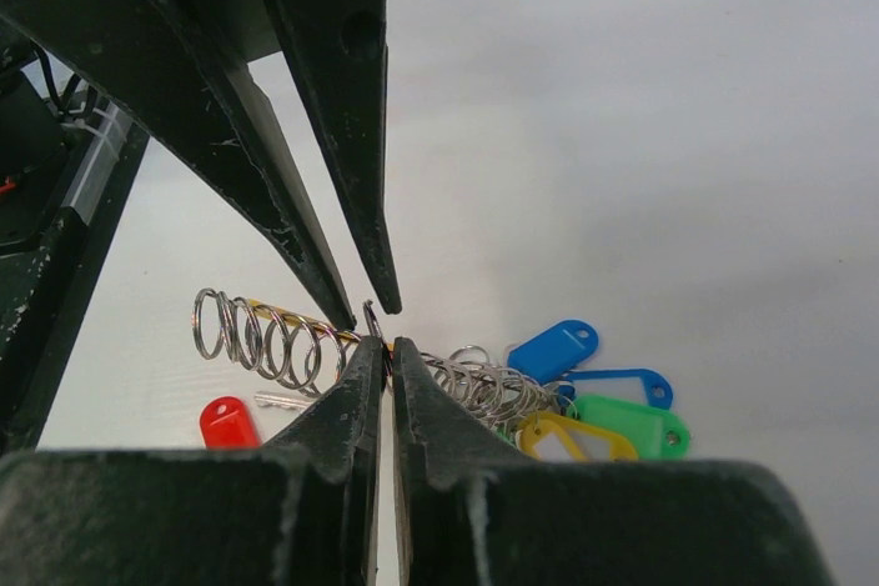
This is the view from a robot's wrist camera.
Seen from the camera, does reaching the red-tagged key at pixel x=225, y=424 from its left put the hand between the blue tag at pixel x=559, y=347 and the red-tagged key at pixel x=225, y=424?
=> No
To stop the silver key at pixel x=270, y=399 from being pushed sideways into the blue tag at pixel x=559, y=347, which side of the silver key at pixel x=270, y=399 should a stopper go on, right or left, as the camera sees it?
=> Right
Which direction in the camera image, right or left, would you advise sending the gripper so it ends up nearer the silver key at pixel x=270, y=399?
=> Left
